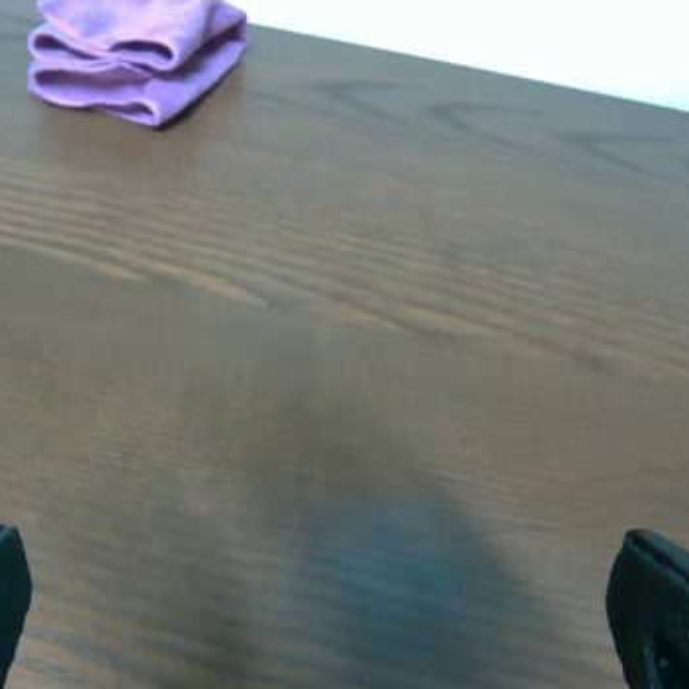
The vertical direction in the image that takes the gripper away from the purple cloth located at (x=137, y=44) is down.
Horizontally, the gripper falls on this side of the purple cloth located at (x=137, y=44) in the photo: right
